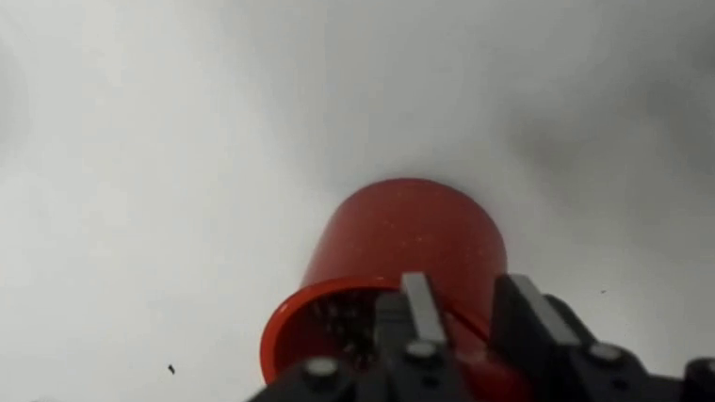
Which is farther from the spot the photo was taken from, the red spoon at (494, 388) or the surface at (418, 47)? The surface at (418, 47) is farther.
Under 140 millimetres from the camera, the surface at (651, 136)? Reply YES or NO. NO.
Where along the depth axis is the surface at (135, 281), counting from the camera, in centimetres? It's 35.9 centimetres away.
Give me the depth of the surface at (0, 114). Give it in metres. Roughly 0.318 metres from the viewpoint.
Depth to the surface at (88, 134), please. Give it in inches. Close to 12.4 inches.
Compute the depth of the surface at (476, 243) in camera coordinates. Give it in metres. It's 0.260 metres away.
